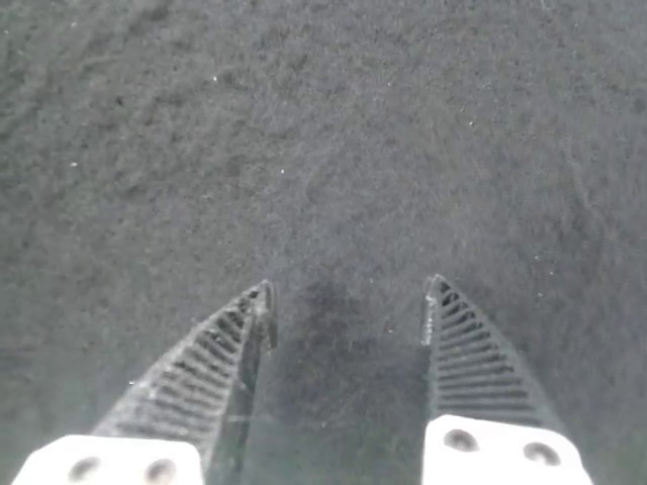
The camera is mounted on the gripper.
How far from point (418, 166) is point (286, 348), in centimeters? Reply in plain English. The direct distance between point (286, 348) and point (418, 166) works out to 7 cm.
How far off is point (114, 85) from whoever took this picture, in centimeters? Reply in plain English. Seen from the camera, point (114, 85) lies at a depth of 15 cm.
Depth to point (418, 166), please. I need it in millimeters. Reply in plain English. From the viewpoint of this photo, point (418, 166) is 155 mm away.
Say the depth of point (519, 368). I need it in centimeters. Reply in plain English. Point (519, 368) sits 9 cm from the camera.
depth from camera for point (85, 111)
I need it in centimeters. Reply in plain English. The distance between the lens and point (85, 111) is 14 cm.
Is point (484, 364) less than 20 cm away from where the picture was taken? Yes.
